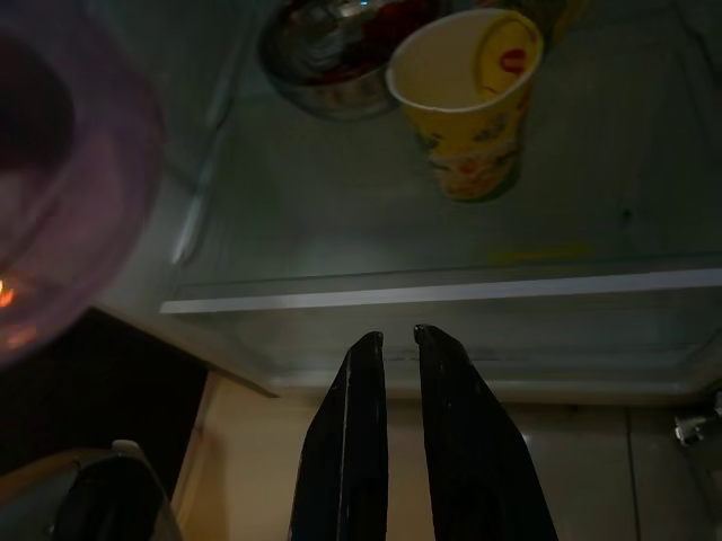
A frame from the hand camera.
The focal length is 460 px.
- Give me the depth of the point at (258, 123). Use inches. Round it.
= 19
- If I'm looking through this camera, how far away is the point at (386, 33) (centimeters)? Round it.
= 41
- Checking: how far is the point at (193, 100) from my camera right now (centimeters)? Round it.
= 44
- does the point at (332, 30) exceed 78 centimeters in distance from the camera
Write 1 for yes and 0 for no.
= 0
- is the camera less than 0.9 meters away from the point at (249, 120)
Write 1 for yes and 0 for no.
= 1
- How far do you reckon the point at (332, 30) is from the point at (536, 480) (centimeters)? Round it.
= 43
